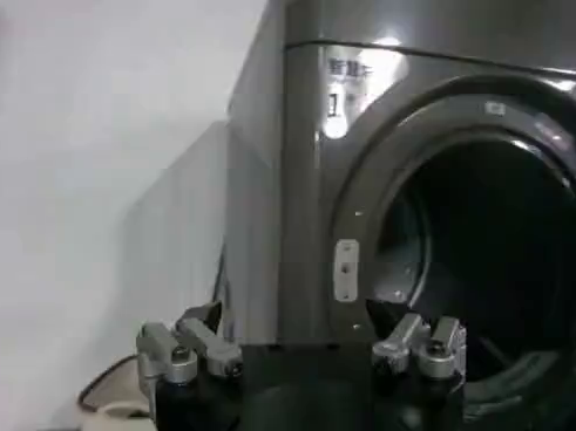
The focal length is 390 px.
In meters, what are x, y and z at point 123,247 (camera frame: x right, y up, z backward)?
(-0.484, -0.095, -1.127)

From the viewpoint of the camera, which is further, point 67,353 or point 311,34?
point 67,353

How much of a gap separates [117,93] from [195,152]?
0.933 feet

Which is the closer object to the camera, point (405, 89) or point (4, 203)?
point (405, 89)

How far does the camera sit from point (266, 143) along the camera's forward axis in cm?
59.2

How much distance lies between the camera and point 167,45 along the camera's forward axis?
1196mm

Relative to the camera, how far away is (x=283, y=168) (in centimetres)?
52.6

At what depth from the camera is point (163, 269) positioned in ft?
3.793

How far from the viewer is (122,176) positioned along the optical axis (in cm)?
113.8

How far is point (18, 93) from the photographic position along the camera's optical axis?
3.538 feet

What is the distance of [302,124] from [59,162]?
88.6cm

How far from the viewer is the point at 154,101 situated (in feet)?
3.853

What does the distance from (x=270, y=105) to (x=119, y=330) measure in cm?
86.7

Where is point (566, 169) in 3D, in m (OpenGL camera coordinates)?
(0.457, 0.076, -0.641)

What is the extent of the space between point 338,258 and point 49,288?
36.74 inches

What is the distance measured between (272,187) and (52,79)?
3.051ft

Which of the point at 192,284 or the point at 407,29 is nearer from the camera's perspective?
the point at 407,29

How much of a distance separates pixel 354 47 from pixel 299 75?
0.085 meters

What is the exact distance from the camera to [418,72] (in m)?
0.554

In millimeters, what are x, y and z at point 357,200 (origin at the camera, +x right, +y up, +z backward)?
(93, 20, -528)

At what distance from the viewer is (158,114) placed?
3.859ft
